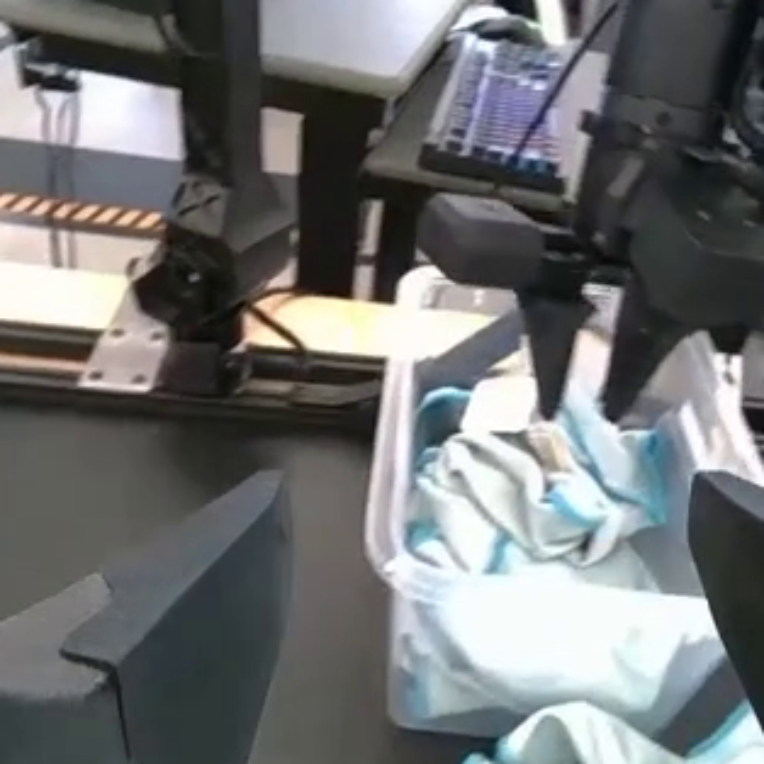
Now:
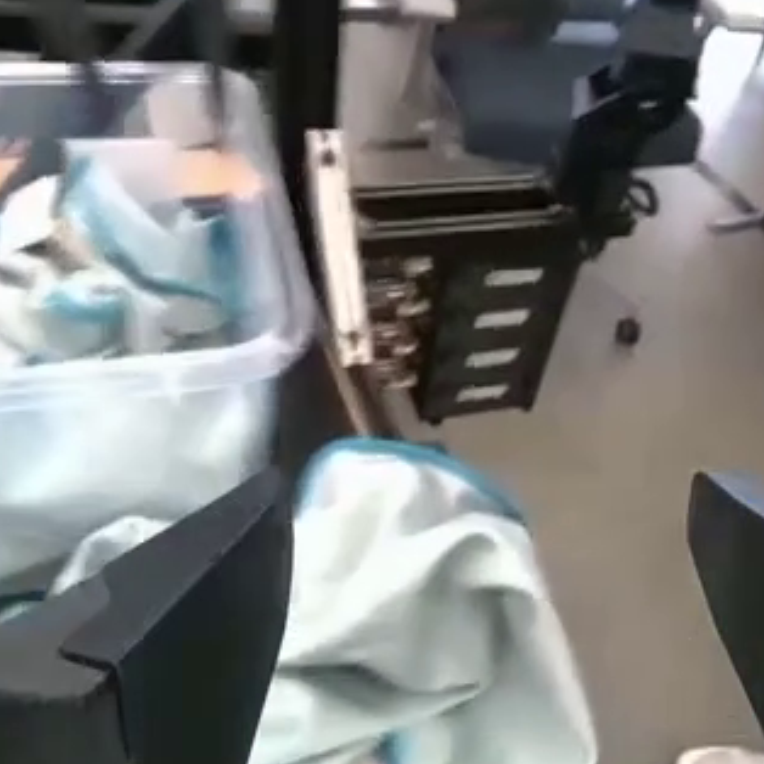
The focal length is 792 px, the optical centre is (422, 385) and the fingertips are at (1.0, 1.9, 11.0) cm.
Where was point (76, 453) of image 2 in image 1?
[539, 631]
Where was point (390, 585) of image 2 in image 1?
out of view
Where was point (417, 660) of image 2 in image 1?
out of view
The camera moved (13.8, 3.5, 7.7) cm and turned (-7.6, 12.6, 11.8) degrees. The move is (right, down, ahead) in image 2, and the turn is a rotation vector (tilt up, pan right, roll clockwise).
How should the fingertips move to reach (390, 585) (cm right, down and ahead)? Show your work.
Same point in image 1: out of view, so can't triangulate
Depth ≈ 26.3 cm
Right of the camera = (x - centre x) · depth / focal length = (390 - 422) · 26.3 / 792 = -1.1 cm
Down from the camera = (y - centre y) · depth / focal length = (585 - 385) · 26.3 / 792 = 6.6 cm
From the fingertips = (right, down, depth) - fingertips = (-1.1, 6.6, 26.3) - (1.0, 1.9, 11.0) = (-2.1, 4.7, 15.3) cm
Between the fingers? no
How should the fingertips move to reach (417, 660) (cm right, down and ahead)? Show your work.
Same point in image 1: out of view, so can't triangulate
Depth ≈ 28.0 cm
Right of the camera = (x - centre x) · depth / focal length = (417 - 422) · 28.0 / 792 = -0.2 cm
Down from the camera = (y - centre y) · depth / focal length = (660 - 385) · 28.0 / 792 = 9.7 cm
From the fingertips = (right, down, depth) - fingertips = (-0.2, 9.7, 28.0) - (1.0, 1.9, 11.0) = (-1.2, 7.8, 17.0) cm
Between the fingers? no
